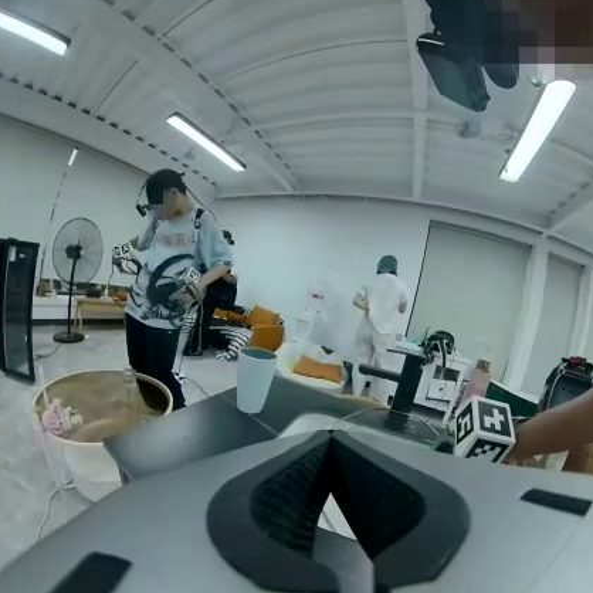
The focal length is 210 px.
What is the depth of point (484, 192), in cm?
212.4
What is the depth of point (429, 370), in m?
2.296
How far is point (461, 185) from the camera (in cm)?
216.9
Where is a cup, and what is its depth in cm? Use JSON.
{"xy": [257, 368], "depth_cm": 38.5}
